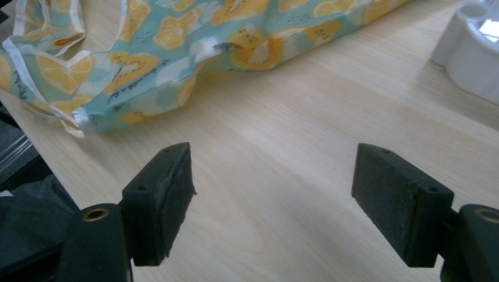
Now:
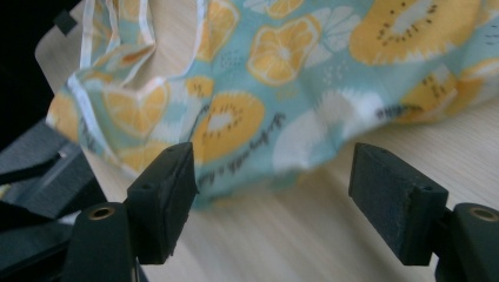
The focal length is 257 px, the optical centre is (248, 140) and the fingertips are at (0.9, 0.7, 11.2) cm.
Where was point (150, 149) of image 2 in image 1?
[75, 101]
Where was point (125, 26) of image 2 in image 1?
[57, 17]
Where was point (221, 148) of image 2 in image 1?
[126, 80]
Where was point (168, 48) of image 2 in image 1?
[96, 36]
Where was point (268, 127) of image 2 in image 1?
[158, 66]
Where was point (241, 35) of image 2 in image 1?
[151, 21]
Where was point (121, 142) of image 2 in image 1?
[51, 95]
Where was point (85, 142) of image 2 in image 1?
[17, 90]
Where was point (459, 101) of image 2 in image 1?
[275, 53]
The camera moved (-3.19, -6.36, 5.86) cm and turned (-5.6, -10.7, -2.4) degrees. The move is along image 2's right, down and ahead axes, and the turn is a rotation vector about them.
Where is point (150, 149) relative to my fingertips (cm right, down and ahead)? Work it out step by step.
Match in image 1: (75, 101)
Lens distortion: small
Without the rotation = (75, 101) rotated by (5.6, 10.7, 2.4) degrees = (137, 74)
Disparity in y = 74 - 149 = -75 px
Pixels from centre = 74 - 140 = -66 px
Depth = (focal length × move down - pixels from centre × move ahead) / disparity = (257 × (-6.36) - (-66) × 5.86) / (-75) = (-1634.52 - (-386.76)) / (-75) = -1247.76 / (-75) = 16.6 cm
Right of the camera = (x - centre x) × depth / focal length = (150 - 248) × 16.6 / 257 = -6.3 cm
Down from the camera = (y - centre y) × depth / focal length = (149 - 140) × 16.6 / 257 = 0.6 cm
From the fingertips = (right, down, depth) - fingertips = (-6.3, 0.6, 16.6) - (0.9, 0.7, 11.2) = (-7.2, -0.1, 5.4) cm
Between the fingers? no
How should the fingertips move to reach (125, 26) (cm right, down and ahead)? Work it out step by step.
Match in image 1: (57, 17)
Lens distortion: small
Without the rotation = (57, 17) rotated by (5.6, 10.7, 2.4) degrees = (121, -6)
Disparity in y = -6 - 26 = -32 px
Pixels from centre = -6 - 140 = -146 px
Depth = (focal length × move down - pixels from centre × move ahead) / disparity = (257 × (-6.36) - (-146) × 5.86) / (-32) = (-1634.52 - (-855.56)) / (-32) = -778.96 / (-32) = 24.3 cm
Right of the camera ≈ -11.8 cm
Down from the camera ≈ -10.9 cm
From the fingertips = (right, down, depth) - fingertips = (-11.8, -10.9, 24.3) - (0.9, 0.7, 11.2) = (-12.7, -11.6, 13.1) cm
Between the fingers? no
